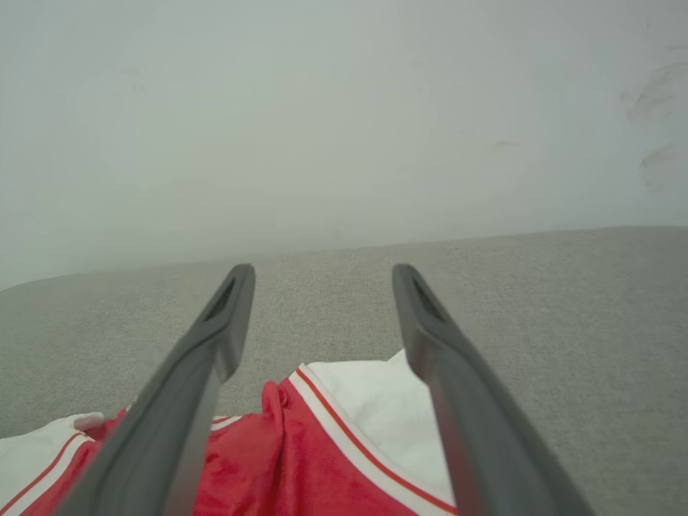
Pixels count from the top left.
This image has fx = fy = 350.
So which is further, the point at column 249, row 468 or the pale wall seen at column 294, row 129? the pale wall seen at column 294, row 129
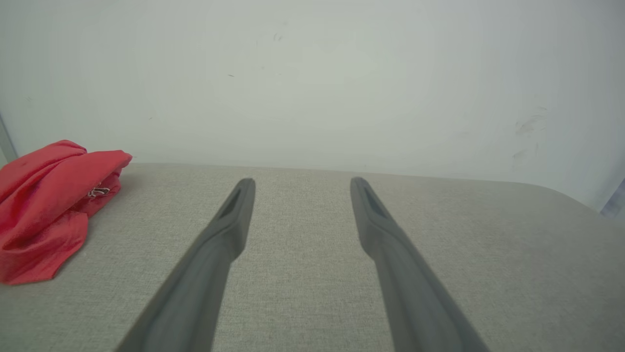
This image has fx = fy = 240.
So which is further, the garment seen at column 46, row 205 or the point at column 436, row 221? the point at column 436, row 221
